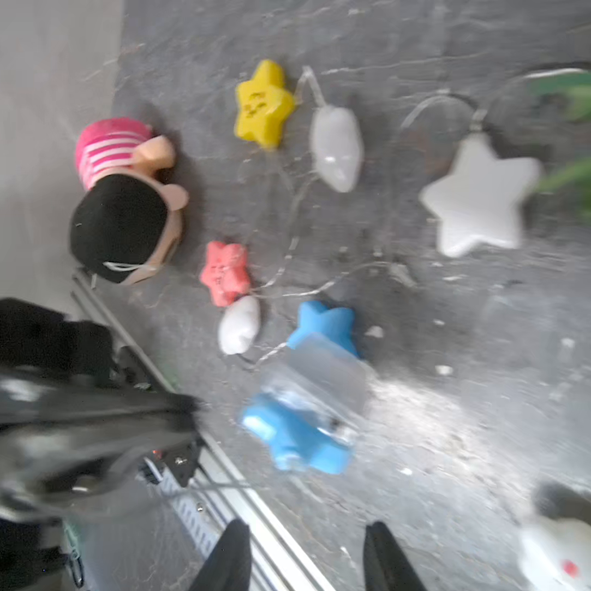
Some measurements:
the white star at pixel (473, 198) distance to camera: 19.5 centimetres
fingertip move to the yellow star at pixel (266, 103) (L/R, U/D, F/B): 3.8 centimetres left, then 10.7 centimetres up, then 26.6 centimetres forward
the blue star at pixel (324, 321) distance (gripper tips): 17.8 centimetres
the pink star at pixel (226, 278) depth estimate: 33.4 centimetres
tool-frame planar gripper move to the white star at pixel (473, 198): 8.5 centimetres right, then 5.8 centimetres up
fingertip-to-pink star at pixel (226, 278) lateral offset: 8.0 centimetres left
